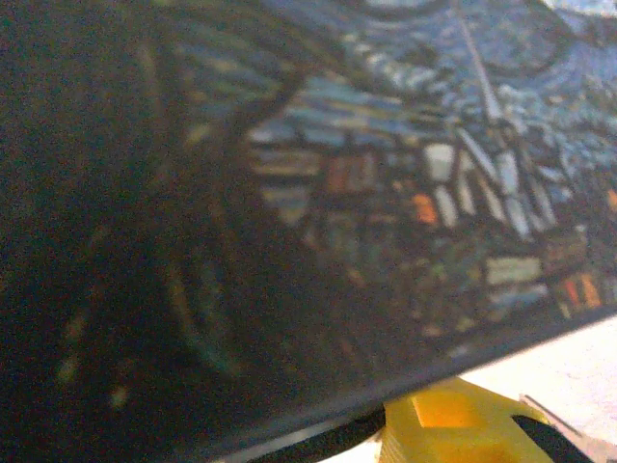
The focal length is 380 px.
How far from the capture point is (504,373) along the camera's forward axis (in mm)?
361

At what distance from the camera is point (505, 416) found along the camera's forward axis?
0.204ft

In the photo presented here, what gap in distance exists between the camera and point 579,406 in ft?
1.456

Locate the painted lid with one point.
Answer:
(386,144)

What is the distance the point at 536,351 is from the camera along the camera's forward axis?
14.47 inches

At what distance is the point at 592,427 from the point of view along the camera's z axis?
18.70 inches

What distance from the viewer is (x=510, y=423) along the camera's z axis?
0.060m

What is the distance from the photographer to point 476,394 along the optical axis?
2.70 inches
